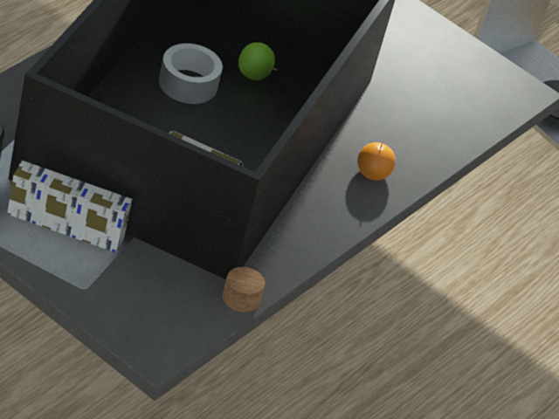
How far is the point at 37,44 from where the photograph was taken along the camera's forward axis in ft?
15.663

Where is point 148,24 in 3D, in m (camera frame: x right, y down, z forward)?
(-0.229, -0.326, 3.801)

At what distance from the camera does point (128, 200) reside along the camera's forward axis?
10.996 ft

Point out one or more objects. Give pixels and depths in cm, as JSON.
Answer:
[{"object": "cylinder", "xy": [243, 289], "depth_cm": 332.6}]

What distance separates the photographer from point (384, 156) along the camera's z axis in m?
3.599

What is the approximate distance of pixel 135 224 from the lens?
3401 mm

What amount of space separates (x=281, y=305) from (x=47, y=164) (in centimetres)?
42.9

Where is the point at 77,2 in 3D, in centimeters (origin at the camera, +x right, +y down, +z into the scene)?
(-45.8, -47.0, 491.0)

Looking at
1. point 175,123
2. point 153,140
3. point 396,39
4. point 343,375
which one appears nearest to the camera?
point 153,140

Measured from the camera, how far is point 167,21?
3.829m

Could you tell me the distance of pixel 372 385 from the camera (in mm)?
4228

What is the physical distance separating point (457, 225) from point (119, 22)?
1238 millimetres

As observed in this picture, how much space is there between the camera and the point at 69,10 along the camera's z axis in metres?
4.884

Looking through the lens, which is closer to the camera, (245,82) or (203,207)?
(203,207)

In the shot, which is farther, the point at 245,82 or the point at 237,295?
the point at 245,82

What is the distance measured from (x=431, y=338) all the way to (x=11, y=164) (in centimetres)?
122.2

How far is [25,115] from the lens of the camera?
3360 mm

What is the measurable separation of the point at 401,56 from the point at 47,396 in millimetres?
913
